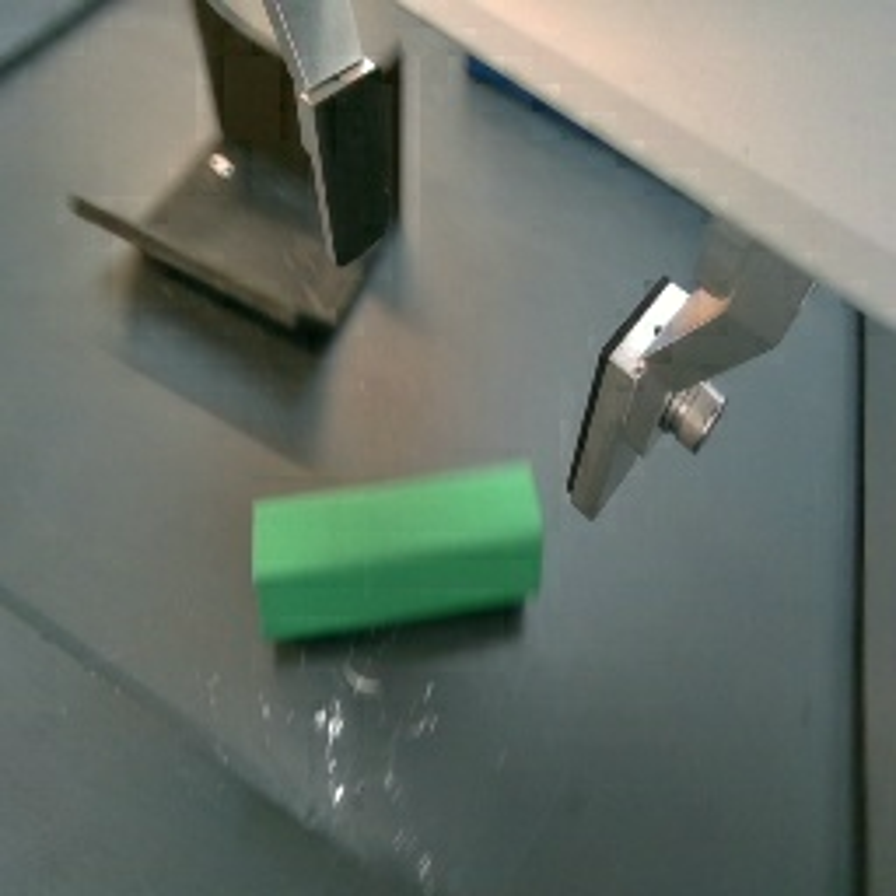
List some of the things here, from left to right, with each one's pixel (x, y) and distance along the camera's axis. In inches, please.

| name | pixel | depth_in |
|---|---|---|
| black metal bracket | [243, 222] | 11.6 |
| green rectangular block | [449, 544] | 7.4 |
| blue object | [477, 68] | 14.7 |

